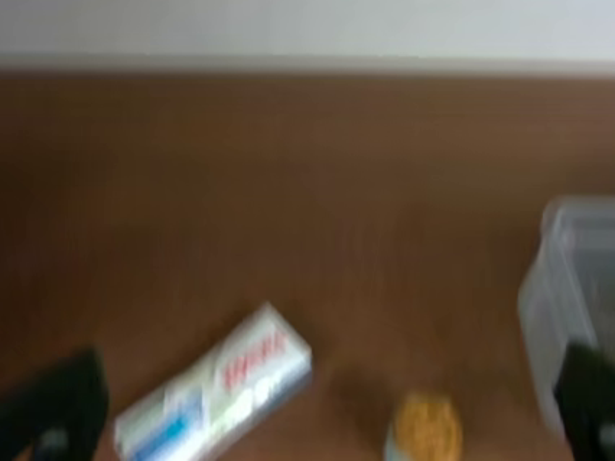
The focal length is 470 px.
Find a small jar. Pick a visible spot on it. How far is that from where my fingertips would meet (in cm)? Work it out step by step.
Where the fingertips would meet: at (332, 368), depth ≈ 9.5 cm
Small jar: at (426, 431), depth ≈ 26.4 cm
Ahead = object depth − fingertip depth = 26.4 − 9.5 = 16.9 cm
Right of the fingertips ≈ 5.2 cm
Down from the fingertips ≈ 9.6 cm
Total distance = √(ahead² + right² + down²) = √(16.9² + 5.2² + 9.6²) = 20.1 cm
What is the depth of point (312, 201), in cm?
44.0
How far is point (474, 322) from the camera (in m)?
0.363
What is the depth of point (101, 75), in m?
0.561
